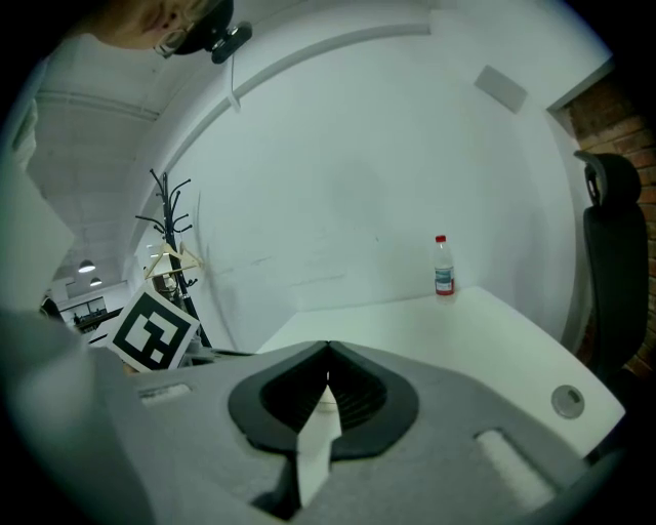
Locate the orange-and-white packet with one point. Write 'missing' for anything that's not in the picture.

missing

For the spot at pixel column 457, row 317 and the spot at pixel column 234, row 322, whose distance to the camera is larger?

spot at pixel column 234, row 322

